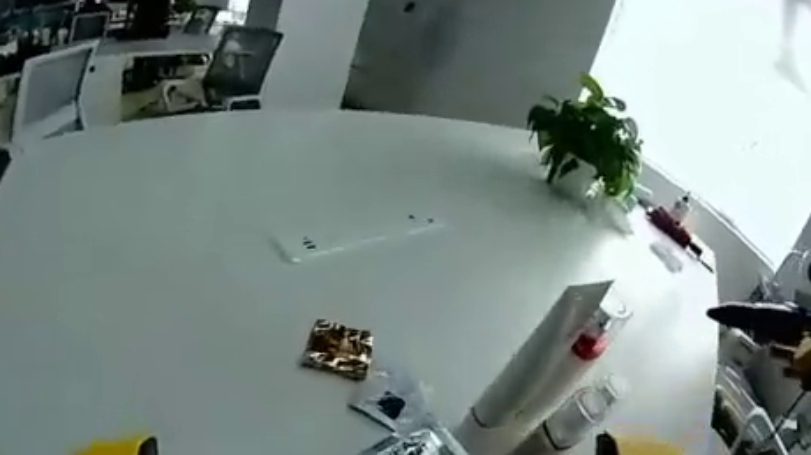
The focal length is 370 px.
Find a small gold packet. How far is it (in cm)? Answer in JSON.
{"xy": [341, 350], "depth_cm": 35.5}
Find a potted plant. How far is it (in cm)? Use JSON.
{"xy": [587, 138], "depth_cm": 83.2}
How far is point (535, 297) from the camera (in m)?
0.52
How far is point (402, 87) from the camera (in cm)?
310.8
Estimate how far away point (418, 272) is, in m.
0.49
